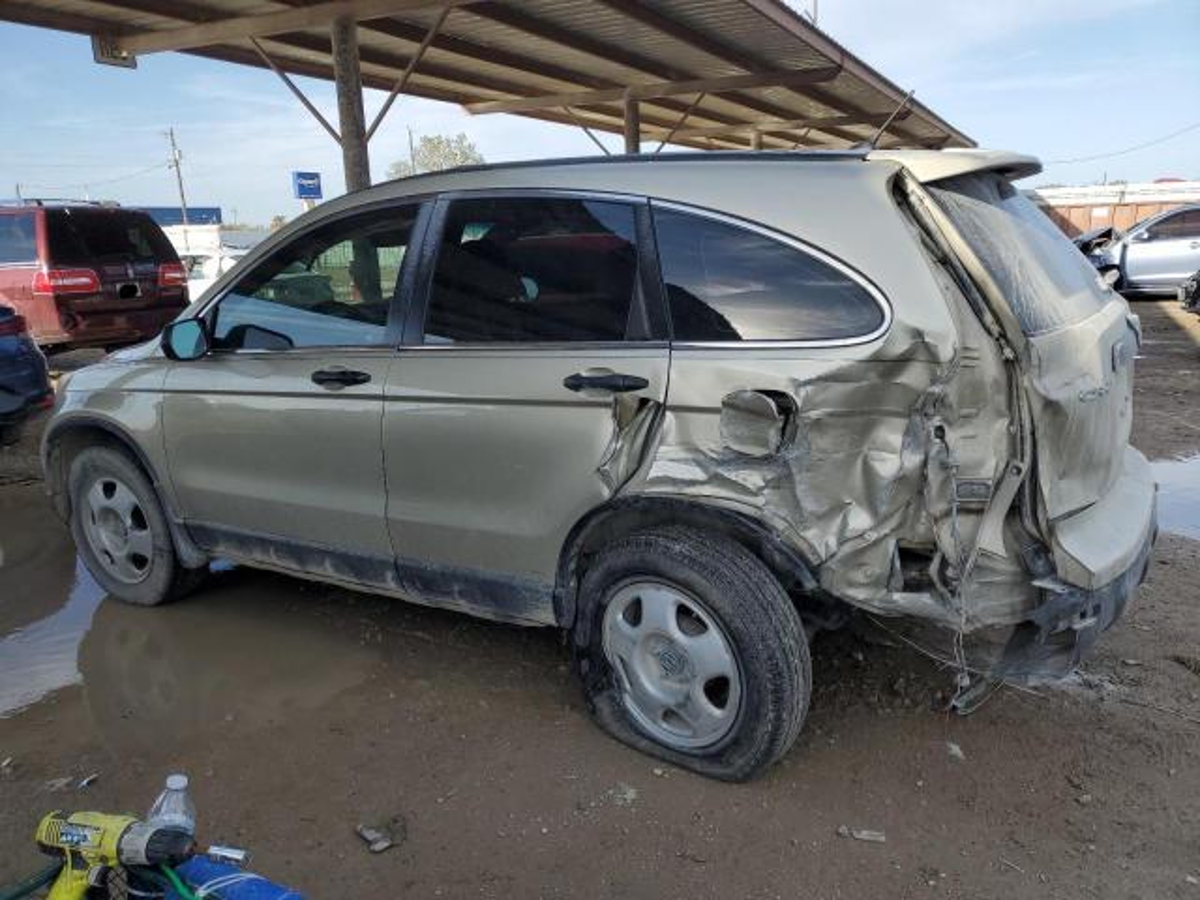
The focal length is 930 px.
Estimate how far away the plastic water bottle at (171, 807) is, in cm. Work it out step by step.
Opposite edges: (171, 773), (172, 828)
Physical size ≈ 10.0 cm
Apparent size = √((172 − 171)² + (828 − 773)²) = 55 px
Distance from the camera = focal length × physical size / apparent size = 930 × 10.0 / 55 = 169.1 cm
